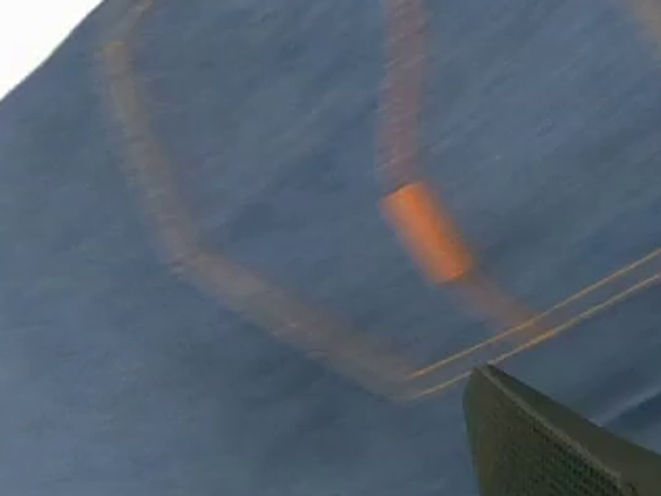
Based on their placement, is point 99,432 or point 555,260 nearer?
point 555,260

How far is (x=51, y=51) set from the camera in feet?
0.86

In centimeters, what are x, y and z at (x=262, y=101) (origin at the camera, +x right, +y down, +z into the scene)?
(-2.1, -4.4, 25.0)

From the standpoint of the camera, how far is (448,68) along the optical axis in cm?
23.5

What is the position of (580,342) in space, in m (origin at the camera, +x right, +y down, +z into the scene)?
(0.073, 0.028, 0.250)

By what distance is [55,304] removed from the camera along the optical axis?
293 mm

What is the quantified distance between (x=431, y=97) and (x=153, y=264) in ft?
0.35

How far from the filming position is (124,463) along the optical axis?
0.31 metres

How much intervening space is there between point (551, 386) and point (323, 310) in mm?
74

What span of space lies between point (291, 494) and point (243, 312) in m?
0.07

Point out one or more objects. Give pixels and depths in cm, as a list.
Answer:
- back pocket (454, 193): 24.5 cm

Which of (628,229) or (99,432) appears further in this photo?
(99,432)

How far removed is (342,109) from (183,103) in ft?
0.17

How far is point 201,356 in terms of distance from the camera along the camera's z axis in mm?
284

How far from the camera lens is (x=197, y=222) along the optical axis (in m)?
0.27

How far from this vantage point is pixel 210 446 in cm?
29.4

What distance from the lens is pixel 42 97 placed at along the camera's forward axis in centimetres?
26.8
